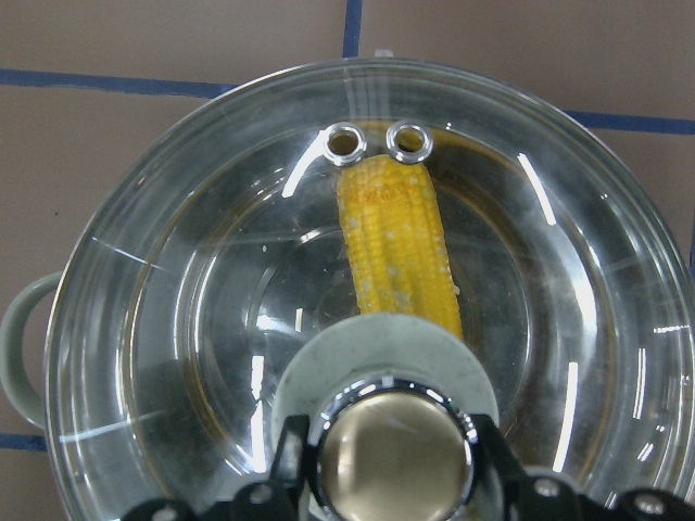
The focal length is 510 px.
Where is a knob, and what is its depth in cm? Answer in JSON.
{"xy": [391, 457], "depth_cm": 12.7}
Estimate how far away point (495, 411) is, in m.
0.16
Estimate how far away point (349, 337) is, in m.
0.15
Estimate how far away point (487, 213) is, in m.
0.25
